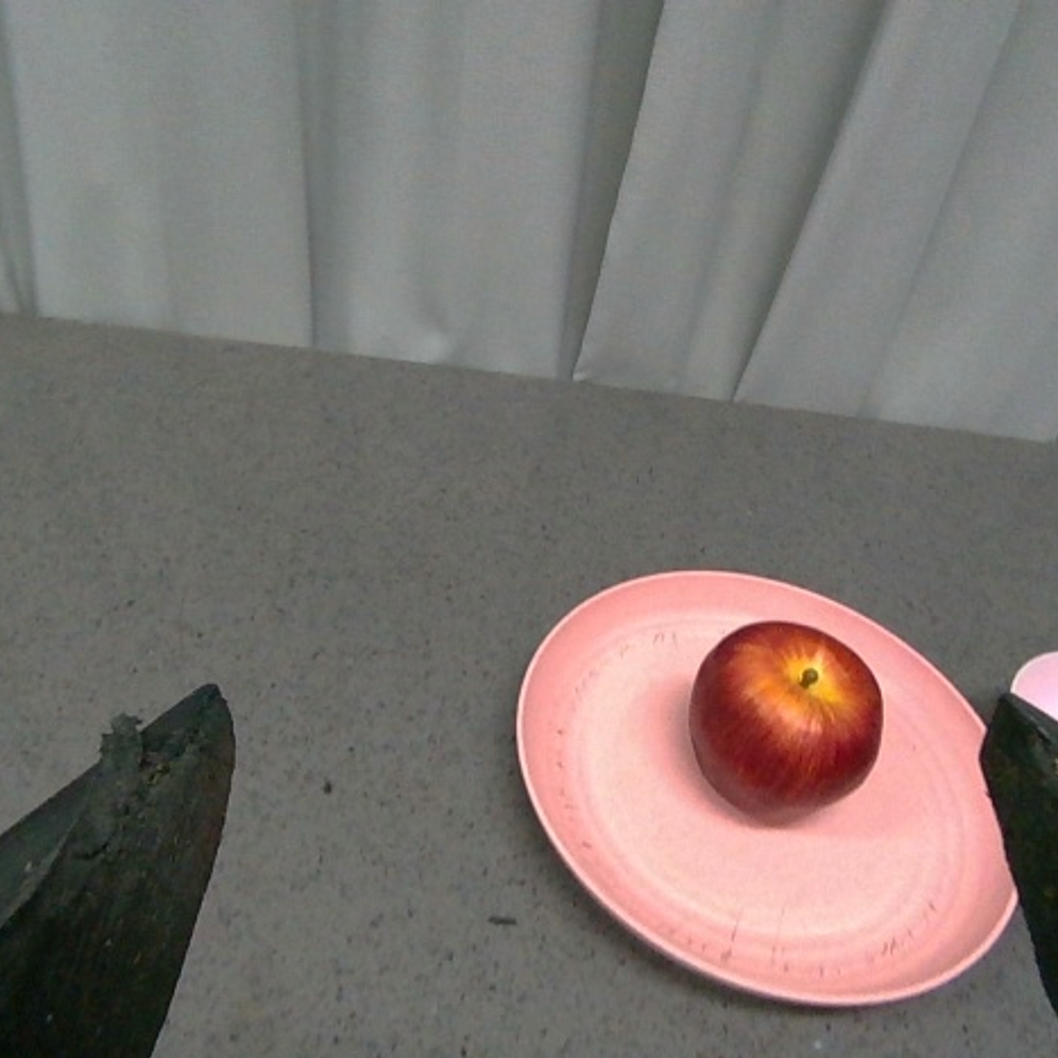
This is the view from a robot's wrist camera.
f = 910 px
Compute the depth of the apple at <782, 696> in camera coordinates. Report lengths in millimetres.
Approximately 365 millimetres
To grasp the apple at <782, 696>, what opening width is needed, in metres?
Approximately 0.078 metres
